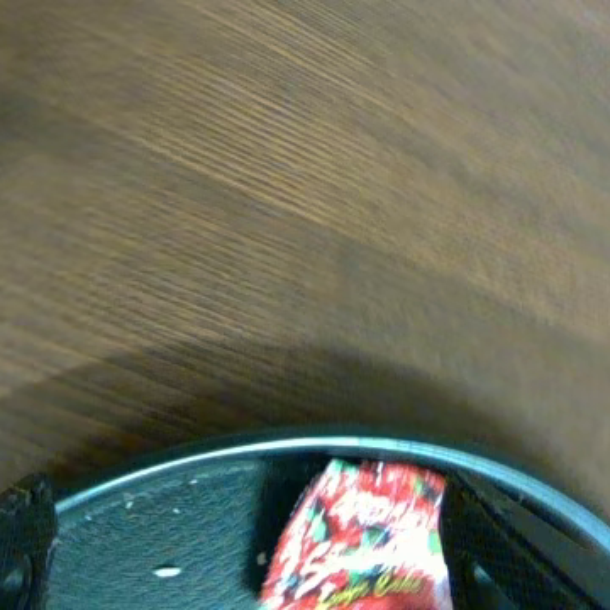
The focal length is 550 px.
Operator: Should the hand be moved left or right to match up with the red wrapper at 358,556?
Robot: right
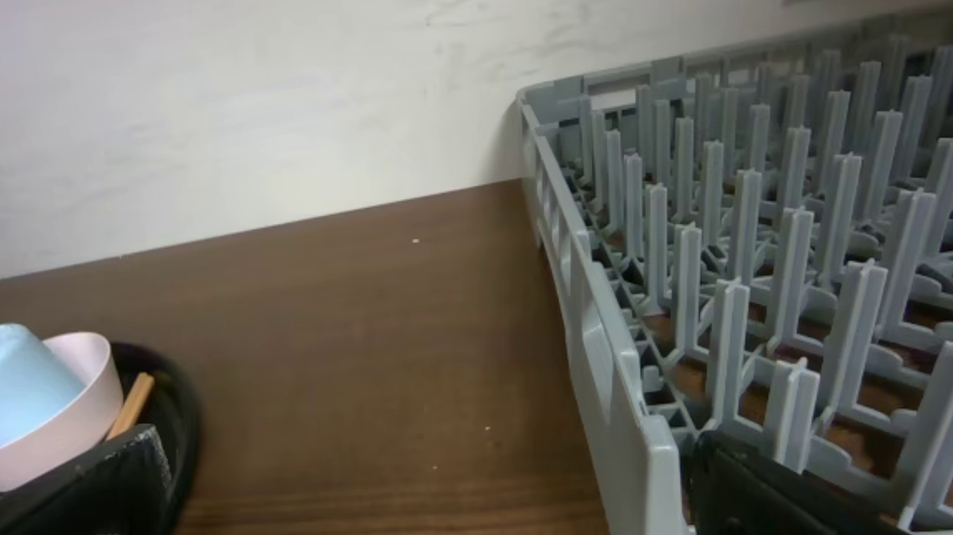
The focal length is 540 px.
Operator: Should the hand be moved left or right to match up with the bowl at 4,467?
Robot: left
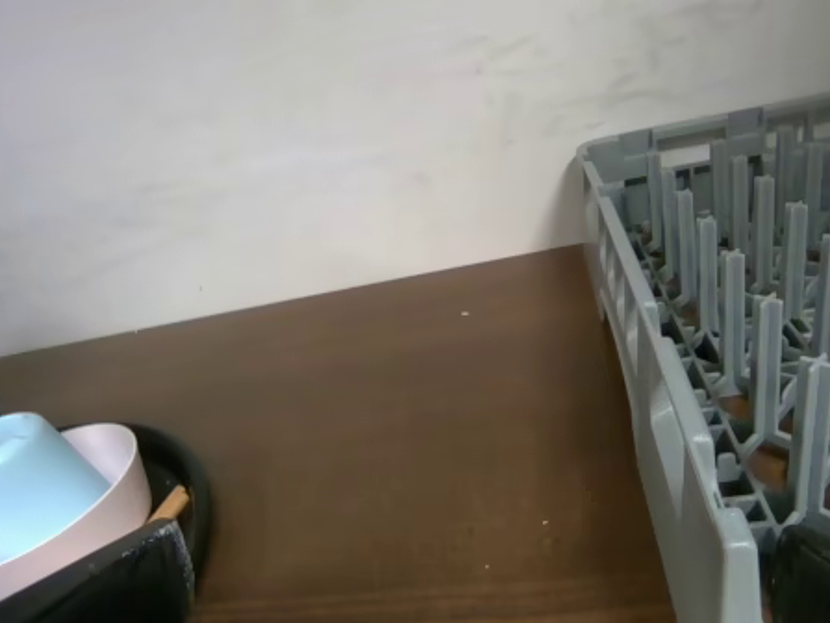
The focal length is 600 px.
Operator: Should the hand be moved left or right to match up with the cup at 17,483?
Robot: left
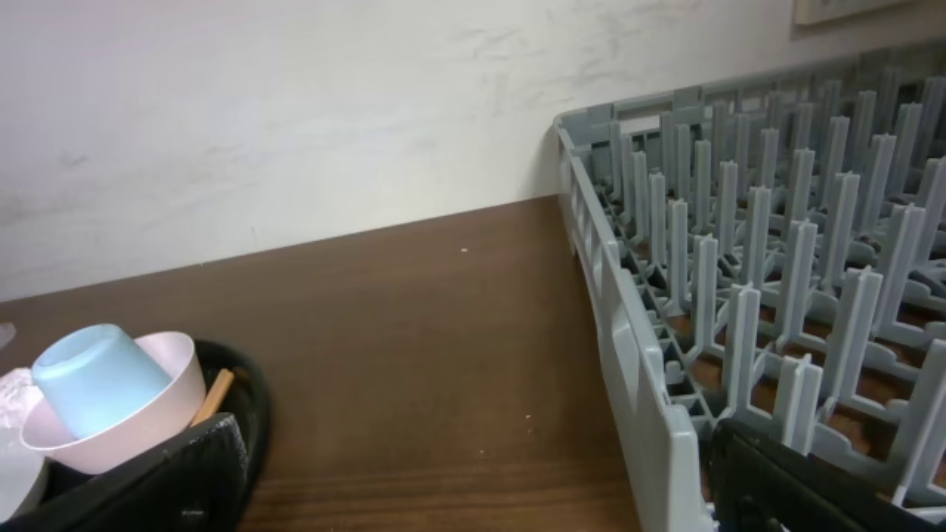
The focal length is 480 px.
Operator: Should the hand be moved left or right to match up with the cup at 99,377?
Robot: left
